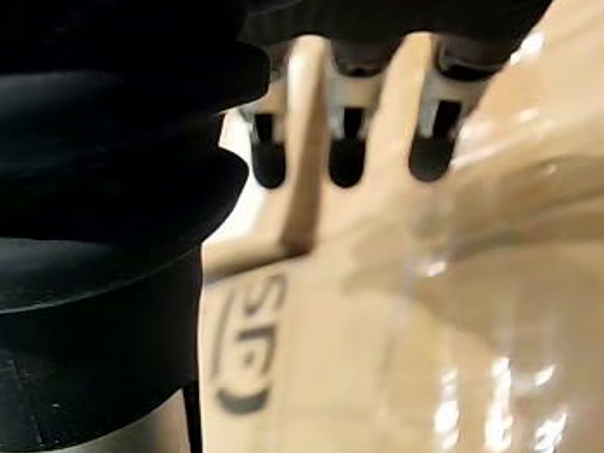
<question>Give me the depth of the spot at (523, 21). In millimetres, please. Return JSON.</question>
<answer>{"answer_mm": 100}</answer>
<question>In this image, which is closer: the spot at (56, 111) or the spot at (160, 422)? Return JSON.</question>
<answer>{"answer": "spot at (56, 111)"}</answer>
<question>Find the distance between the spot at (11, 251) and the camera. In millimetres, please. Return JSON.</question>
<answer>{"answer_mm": 54}</answer>
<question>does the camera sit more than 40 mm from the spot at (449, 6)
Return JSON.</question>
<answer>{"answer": true}</answer>
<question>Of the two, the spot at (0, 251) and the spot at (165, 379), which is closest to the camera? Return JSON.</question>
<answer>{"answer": "spot at (0, 251)"}</answer>
